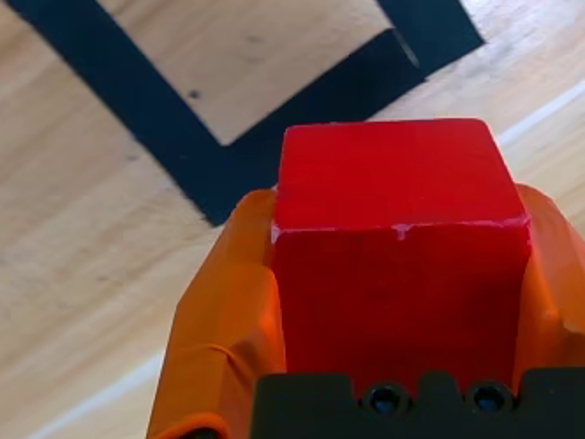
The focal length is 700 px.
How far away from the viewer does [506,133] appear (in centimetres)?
20.9

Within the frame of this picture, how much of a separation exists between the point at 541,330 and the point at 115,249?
0.529 ft

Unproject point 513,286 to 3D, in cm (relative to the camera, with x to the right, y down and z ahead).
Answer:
(3.5, 1.1, 10.8)

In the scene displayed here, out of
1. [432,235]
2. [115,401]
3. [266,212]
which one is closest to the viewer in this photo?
[432,235]

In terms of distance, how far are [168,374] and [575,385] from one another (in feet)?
0.169

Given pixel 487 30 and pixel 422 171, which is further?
pixel 487 30

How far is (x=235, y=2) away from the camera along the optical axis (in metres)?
0.191

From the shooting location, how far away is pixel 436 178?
114mm

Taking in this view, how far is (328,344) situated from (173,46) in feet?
0.375

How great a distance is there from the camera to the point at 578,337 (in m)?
0.090

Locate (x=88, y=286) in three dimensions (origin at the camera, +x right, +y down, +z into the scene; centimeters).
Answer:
(-6.7, 2.2, 23.6)

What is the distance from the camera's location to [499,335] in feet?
0.374

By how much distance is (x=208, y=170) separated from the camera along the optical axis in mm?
216

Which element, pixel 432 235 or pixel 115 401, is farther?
pixel 115 401

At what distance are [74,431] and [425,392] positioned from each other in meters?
0.222

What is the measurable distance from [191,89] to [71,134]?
39 millimetres

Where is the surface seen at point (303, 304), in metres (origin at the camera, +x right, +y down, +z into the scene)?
(0.002, 0.013, 0.111)

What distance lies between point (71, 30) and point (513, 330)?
14.7cm

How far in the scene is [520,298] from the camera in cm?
10.8

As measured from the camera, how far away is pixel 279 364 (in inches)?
4.15

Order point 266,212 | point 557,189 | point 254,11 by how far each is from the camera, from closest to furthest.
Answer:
1. point 266,212
2. point 254,11
3. point 557,189

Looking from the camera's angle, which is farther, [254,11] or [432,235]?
[254,11]

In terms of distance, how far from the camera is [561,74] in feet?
0.653
